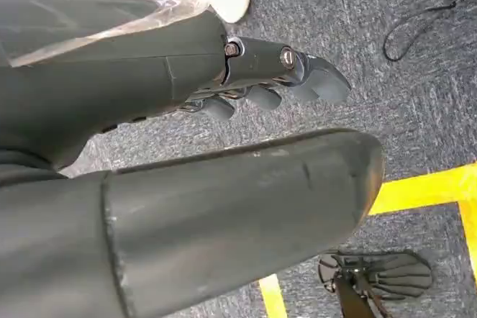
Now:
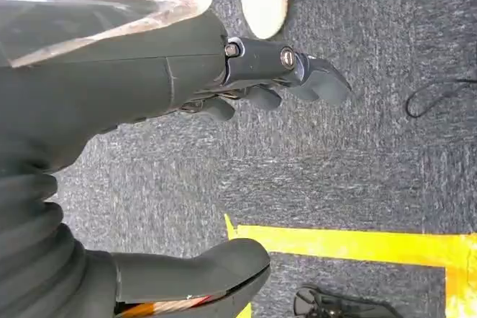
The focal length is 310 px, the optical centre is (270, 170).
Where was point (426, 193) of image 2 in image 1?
[423, 132]
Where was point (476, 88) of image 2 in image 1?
[449, 16]
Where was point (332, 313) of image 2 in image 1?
[356, 271]
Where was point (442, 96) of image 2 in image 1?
[418, 33]
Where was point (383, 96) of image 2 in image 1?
[360, 48]
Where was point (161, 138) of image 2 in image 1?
[159, 144]
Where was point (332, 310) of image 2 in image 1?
[356, 268]
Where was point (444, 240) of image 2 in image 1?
[451, 174]
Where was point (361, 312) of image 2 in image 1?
[385, 264]
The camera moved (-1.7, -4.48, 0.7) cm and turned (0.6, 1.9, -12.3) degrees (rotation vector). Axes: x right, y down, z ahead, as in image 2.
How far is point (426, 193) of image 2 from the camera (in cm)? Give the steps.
Same point in image 1: (423, 132)
Lens distortion: small
Corrected for the turn = (423, 132) rotated by (-0.6, -1.9, 12.3) degrees = (415, 168)
Parallax in y = 168 - 193 = -25 px
Pixels from centre = 168 - 170 = -2 px
Depth = (focal length · move down - pixels from centre · move ahead) / parallax = (310 · (-4.48) - (-2) · 0.7) / (-25) = (-1388.8 - (-1.4)) / (-25) = -1387.4 / (-25) = 55.5 cm
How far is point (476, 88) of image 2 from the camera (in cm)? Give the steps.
Same point in image 1: (449, 16)
Lens distortion: small
Corrected for the turn = (449, 16) rotated by (-0.6, -1.9, 12.3) degrees = (462, 62)
Parallax in y = 62 - 88 = -26 px
Pixels from centre = 62 - 170 = -108 px
Depth = (focal length · move down - pixels from centre · move ahead) / parallax = (310 · (-4.48) - (-108) · 0.7) / (-26) = (-1388.8 - (-75.6)) / (-26) = -1313.2 / (-26) = 50.5 cm
